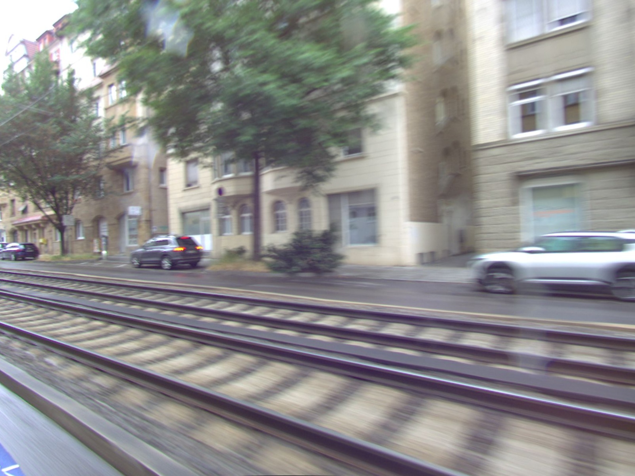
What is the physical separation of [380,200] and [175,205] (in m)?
14.7

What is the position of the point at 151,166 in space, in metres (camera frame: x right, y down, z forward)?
(-12.21, -5.14, 28.38)

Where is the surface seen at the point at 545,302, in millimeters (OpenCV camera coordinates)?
(5456, 1496, 9894)

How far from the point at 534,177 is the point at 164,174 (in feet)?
80.7

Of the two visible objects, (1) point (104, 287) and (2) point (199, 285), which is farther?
(1) point (104, 287)

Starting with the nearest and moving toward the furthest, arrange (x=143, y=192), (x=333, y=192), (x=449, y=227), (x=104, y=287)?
1. (x=104, y=287)
2. (x=333, y=192)
3. (x=449, y=227)
4. (x=143, y=192)

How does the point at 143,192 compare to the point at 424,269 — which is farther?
the point at 143,192

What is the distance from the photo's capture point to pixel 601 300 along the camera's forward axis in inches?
366

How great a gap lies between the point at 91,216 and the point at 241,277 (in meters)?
23.4

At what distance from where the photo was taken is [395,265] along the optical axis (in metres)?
17.2

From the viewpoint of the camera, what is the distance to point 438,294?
10.6 m

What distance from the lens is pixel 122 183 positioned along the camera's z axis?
29.7 metres

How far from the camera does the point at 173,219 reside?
25834 millimetres

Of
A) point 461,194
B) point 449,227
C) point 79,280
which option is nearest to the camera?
point 79,280

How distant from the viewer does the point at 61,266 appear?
23.8 meters

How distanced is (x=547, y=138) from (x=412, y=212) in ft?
18.7

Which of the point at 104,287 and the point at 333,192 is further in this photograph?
the point at 333,192

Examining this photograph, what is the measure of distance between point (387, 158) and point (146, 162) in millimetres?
18920

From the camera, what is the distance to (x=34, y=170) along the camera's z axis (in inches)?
949

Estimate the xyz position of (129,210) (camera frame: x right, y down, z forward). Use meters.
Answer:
(-13.28, -1.93, 27.21)

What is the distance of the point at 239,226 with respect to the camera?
2267cm

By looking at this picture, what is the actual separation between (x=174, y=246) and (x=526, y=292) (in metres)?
14.7

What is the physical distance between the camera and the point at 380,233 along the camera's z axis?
693 inches
